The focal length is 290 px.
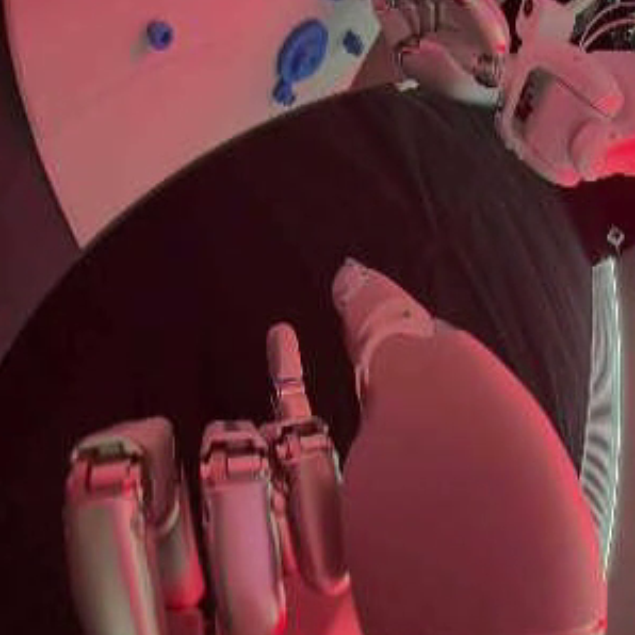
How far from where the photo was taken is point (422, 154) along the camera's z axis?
38.55 inches

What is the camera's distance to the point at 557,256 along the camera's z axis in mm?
1383

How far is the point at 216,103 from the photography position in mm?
242

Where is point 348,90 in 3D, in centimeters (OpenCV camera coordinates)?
(3.8, -28.9, 41.0)

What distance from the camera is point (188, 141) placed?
0.825ft

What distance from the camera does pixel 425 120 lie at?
1.061 m

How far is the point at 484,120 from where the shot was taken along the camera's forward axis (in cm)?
140.3

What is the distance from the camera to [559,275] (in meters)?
1.327

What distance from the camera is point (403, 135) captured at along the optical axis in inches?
37.03

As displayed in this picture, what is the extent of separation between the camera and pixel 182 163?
0.266 m

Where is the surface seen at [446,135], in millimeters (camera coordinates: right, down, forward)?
(533, -671, 1115)
